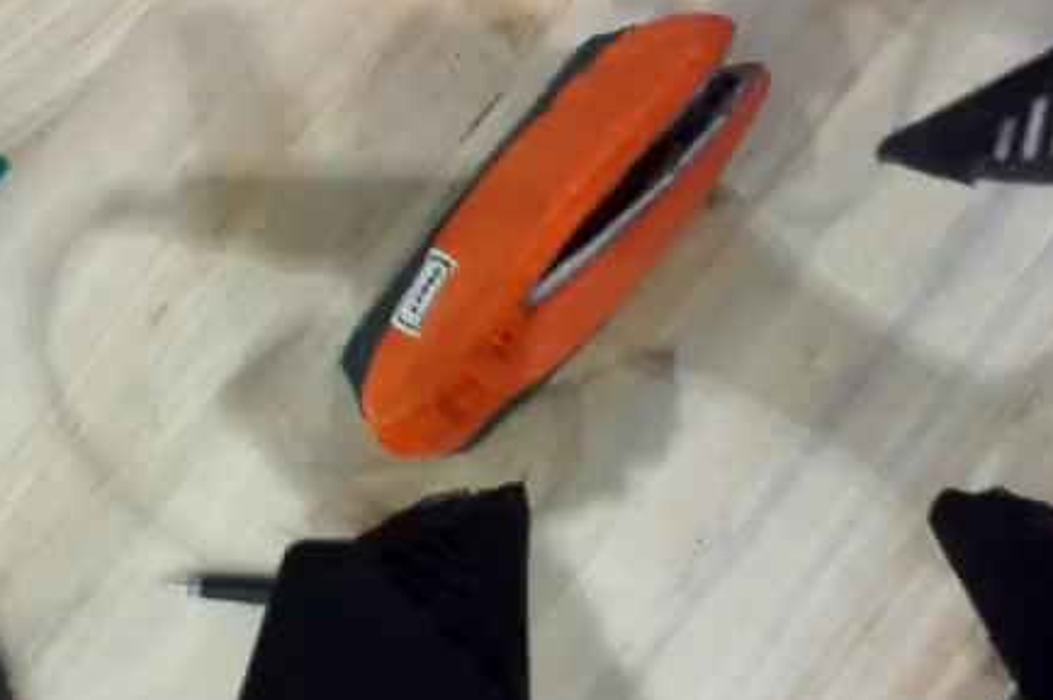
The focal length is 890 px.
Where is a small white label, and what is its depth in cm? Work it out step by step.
Position in the image: (436, 266)
Edges: (404, 328), (444, 253)
Size in pixels = √((444 - 404)² + (328 - 253)²) = 85 px
True size ≈ 3.6 cm
Distance from the camera = focal length · true size / size in pixels = 890 · 3.6 / 85 = 37.7 cm
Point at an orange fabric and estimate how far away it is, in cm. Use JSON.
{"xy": [448, 373], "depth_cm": 34.4}
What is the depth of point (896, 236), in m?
0.48
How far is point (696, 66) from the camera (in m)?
0.35
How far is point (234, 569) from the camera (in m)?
0.42
